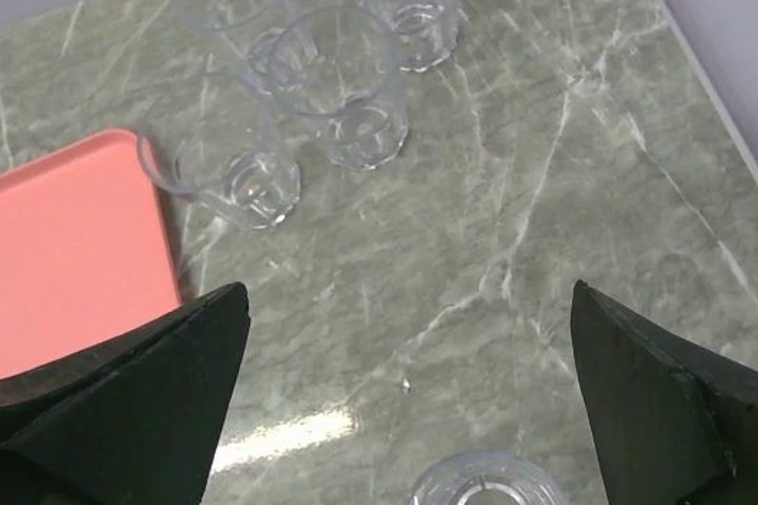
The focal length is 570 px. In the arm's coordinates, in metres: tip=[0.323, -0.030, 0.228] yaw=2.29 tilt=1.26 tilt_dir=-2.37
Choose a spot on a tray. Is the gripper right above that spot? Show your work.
Tray: at (63, 253)
Going straight down, the gripper lands at: (478, 390)
Gap right in the image ≈ -0.312 m
Gap up in the image ≈ 0.103 m
Image right, in the arm's axes = (cos(yaw), sin(yaw)) = (cos(2.29), sin(2.29)) = (-0.659, 0.752)
Image up, in the arm's axes = (-sin(yaw), cos(yaw)) = (-0.752, -0.659)
Move = gap right × image right + gap up × image up = -0.312 × (-0.659, 0.752) + 0.103 × (-0.752, -0.659) = (0.128, -0.303) m
Target = tip + move = (0.323, -0.030) + (0.128, -0.303) = (0.451, -0.333) m
Length of the move = √(0.128² + (-0.303)²) = 0.329 m
Lined up (within 0.02 m)? 0.329 ≥ 0.02, so no
